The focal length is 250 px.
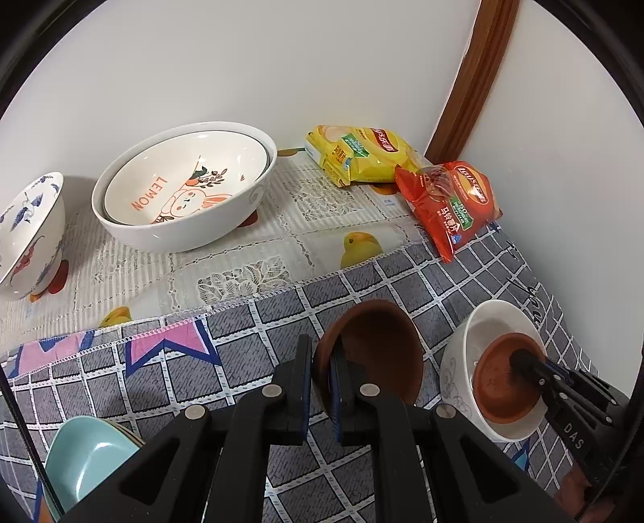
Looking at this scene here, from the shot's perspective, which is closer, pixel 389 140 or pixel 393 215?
pixel 393 215

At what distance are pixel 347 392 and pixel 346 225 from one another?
21.6 centimetres

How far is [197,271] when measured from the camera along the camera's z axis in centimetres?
19.9

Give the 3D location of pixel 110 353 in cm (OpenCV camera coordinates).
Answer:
(-16.5, 5.8, 13.9)

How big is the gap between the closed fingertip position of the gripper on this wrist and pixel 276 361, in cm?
5.7

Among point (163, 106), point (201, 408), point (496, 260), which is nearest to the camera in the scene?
point (201, 408)

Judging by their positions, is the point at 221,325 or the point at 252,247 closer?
the point at 221,325

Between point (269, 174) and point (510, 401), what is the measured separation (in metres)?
0.264

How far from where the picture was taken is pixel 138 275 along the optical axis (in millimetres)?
192

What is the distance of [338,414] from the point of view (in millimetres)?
74

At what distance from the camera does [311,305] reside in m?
0.203

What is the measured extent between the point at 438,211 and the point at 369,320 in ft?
0.605

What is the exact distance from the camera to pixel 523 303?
0.241 meters

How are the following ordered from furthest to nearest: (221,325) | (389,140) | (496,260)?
(389,140), (496,260), (221,325)

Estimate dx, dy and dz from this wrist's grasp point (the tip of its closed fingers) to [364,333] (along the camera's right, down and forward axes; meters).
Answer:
(0.027, -0.004, 0.009)

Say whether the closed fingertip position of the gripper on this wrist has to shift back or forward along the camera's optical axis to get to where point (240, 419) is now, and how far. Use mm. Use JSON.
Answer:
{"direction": "back", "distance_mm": 67}

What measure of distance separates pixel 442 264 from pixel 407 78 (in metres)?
0.354

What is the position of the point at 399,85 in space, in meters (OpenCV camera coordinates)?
(0.147, -0.352, 0.328)

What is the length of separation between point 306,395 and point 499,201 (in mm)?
575

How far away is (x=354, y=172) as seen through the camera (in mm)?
282

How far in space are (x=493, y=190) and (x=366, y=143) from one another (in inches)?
13.91

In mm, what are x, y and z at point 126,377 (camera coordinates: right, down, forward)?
(-147, 75, 137)

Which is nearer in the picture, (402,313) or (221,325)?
(402,313)

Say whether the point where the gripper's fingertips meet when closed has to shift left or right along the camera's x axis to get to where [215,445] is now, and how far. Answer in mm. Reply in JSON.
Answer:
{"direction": "left", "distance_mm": 33}

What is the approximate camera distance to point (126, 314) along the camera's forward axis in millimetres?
161

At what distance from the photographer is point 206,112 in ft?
0.811

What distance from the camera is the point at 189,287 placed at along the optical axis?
0.188 meters
